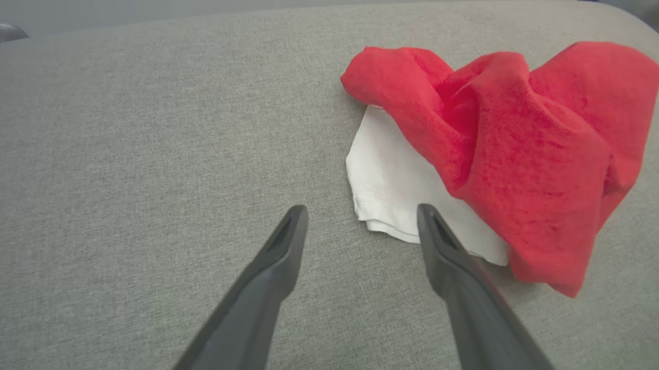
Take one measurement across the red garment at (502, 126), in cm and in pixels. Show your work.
Actual span ≈ 19.4 cm
Edge pixels: (360, 53), (629, 191)
Span in pixels = √((629 − 360)² + (191 − 53)²) = 302 px
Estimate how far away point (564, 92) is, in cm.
15.1
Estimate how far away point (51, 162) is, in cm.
18.8
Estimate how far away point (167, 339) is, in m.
0.152
